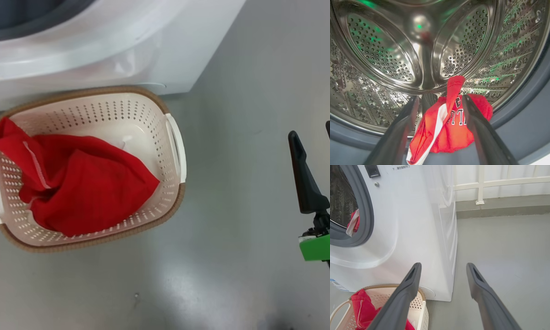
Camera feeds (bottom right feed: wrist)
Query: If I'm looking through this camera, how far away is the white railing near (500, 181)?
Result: 100.9cm
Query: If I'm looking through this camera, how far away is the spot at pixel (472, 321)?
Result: 40.8cm
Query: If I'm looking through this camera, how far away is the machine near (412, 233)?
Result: 26.4cm
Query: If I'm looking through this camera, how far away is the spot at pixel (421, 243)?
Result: 27.9cm
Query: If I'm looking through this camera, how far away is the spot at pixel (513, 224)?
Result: 89.8cm
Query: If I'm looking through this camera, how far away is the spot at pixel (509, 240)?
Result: 74.8cm
